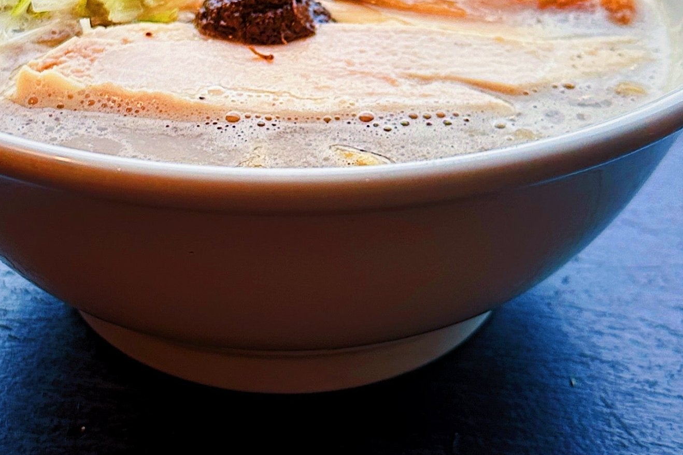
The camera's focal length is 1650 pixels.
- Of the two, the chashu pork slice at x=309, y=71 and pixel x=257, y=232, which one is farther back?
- The chashu pork slice at x=309, y=71.
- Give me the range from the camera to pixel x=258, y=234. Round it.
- 28 centimeters.
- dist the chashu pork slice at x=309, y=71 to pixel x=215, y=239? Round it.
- 9 centimeters.
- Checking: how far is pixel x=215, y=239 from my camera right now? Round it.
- 28 centimeters.
